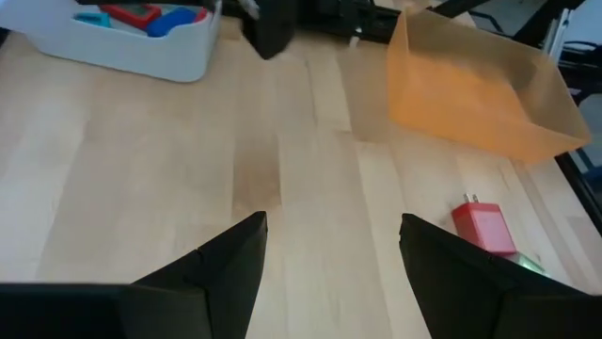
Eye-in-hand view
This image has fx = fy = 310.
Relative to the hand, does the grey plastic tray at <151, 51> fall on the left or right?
Left
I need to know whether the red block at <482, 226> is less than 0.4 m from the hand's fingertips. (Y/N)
Y
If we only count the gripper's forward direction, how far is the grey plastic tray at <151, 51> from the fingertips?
0.235 m
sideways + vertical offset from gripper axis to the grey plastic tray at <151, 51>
Left: 0.166 m, up: 0.066 m
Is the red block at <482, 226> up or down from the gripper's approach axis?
Down
